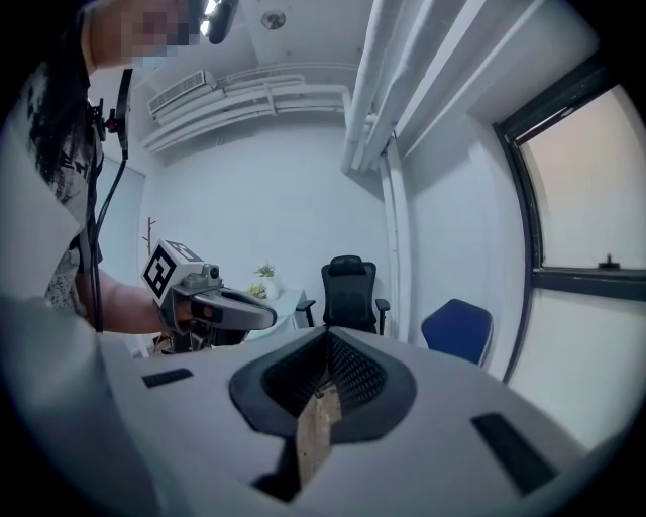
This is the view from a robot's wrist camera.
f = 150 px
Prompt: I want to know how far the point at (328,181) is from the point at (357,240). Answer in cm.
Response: Roughly 74.3 centimeters in a straight line.

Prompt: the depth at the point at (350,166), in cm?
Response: About 149.0 centimeters.

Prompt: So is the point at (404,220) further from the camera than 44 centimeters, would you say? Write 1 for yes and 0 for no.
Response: 1

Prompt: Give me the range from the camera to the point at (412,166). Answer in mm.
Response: Close to 1130 millimeters.

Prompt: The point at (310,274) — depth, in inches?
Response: The depth is 63.0 inches.

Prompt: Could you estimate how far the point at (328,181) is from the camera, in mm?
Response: About 1609 millimeters.

